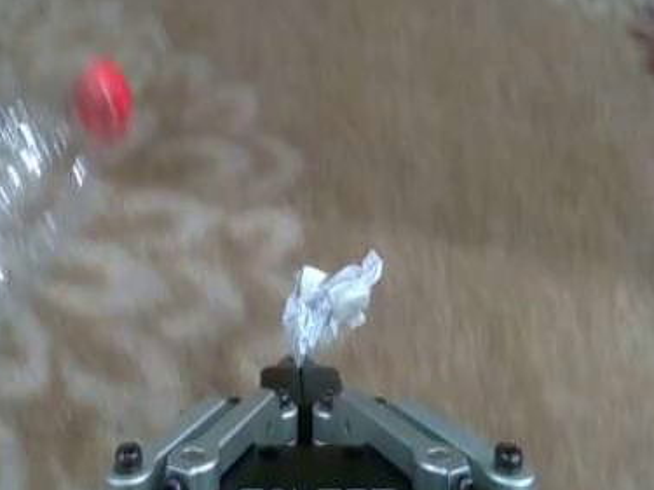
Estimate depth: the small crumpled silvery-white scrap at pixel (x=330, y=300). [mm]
202 mm

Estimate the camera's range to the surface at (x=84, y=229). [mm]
284 mm

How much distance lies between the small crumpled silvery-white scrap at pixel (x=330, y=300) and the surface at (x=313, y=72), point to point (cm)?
23.4 cm

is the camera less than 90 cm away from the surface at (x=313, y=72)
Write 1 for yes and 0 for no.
1

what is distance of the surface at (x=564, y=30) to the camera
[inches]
20.5 in

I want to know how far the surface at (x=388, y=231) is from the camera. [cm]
32.9 cm

